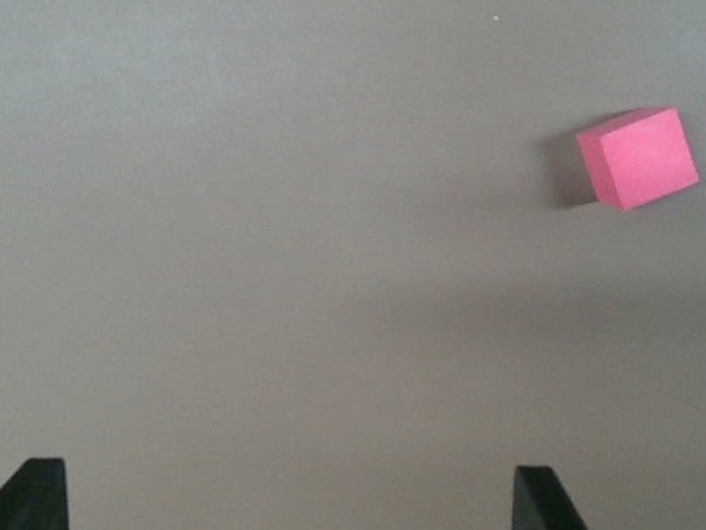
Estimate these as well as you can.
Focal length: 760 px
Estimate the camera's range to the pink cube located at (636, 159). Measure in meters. 0.558 m
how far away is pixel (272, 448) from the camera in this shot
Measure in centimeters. 66.9 cm
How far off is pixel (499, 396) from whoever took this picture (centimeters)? 65.7 cm
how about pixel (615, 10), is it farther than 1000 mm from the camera no
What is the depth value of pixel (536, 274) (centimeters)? 63.6 cm
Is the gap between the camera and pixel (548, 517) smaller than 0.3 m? yes
